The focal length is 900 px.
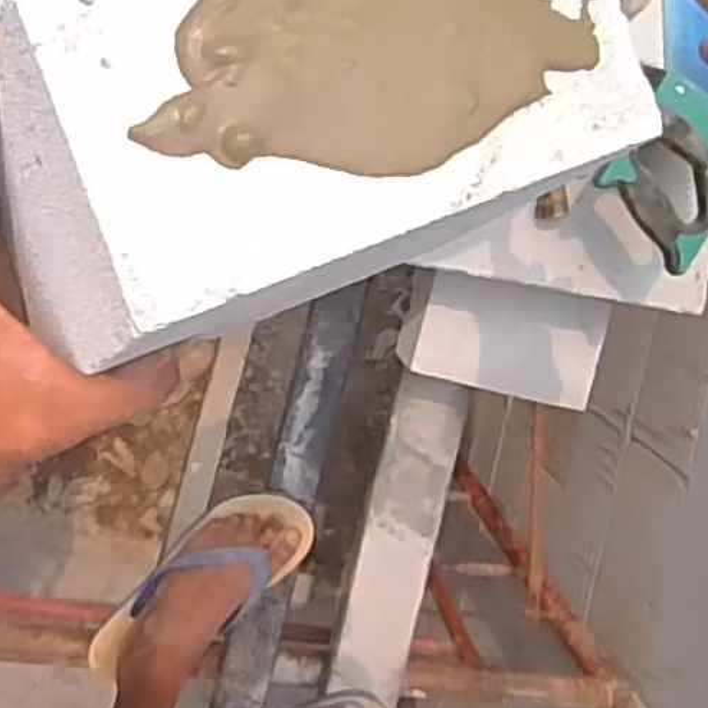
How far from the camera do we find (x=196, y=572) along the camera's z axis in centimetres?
104.5

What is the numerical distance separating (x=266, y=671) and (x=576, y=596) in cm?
59.0

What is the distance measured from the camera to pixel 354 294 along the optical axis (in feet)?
3.474

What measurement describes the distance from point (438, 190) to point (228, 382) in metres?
0.833

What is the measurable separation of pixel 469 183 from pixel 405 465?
862 millimetres

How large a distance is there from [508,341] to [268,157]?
0.766 meters

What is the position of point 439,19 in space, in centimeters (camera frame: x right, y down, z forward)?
(2.7, -10.4, 26.4)

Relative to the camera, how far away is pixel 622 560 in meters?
1.366

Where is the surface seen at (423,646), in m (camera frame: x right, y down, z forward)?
(0.103, 0.397, 1.348)

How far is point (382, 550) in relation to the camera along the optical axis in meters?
1.125

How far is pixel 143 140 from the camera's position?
234 mm

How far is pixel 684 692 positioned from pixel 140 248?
110.0 cm

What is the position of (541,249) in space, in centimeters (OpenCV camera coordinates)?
(18.5, -10.5, 86.9)

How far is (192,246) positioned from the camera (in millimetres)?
237

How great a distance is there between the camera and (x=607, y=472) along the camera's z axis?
4.789 feet

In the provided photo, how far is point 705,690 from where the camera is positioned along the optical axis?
109.9cm

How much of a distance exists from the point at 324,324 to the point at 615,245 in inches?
14.13

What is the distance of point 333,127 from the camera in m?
0.252
